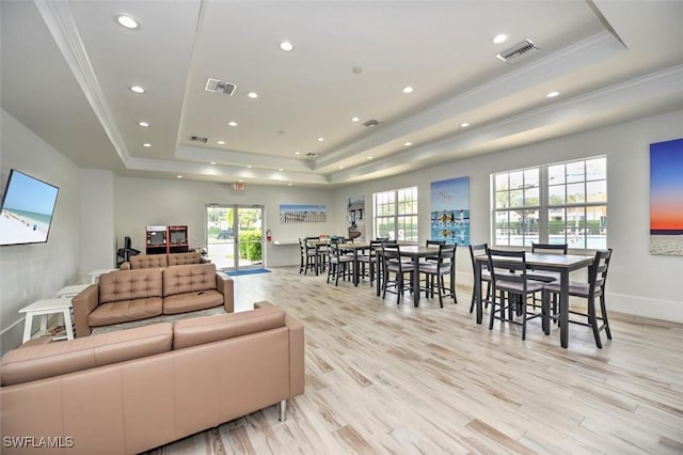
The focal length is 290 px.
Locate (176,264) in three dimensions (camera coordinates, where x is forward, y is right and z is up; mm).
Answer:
(5961, -3359, -750)

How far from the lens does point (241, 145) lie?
7027mm

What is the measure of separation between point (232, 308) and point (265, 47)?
3.30 m

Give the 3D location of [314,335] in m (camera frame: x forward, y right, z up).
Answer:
(3.71, -0.35, -1.37)

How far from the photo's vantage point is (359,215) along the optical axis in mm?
9906

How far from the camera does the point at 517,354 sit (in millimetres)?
3119

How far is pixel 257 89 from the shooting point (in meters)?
4.09

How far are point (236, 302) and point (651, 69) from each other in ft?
21.9

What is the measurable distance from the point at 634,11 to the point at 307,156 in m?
6.77

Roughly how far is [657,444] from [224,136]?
7137 millimetres

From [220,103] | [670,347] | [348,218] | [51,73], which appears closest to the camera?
[51,73]

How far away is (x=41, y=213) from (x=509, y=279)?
6.03m

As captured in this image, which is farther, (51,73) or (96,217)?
(96,217)

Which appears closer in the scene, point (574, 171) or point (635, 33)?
point (635, 33)

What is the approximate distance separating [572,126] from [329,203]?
25.9ft

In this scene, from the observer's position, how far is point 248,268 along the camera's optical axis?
961 centimetres

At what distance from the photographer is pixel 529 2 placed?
8.34 ft

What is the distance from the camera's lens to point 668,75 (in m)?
3.36

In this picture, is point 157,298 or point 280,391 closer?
point 280,391

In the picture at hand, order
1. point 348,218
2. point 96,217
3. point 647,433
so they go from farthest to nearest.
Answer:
point 348,218, point 96,217, point 647,433

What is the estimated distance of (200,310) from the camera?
12.9 feet

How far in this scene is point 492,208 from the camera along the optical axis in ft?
20.1

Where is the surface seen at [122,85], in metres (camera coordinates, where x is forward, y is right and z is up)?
(3.42, -2.57, 1.65)
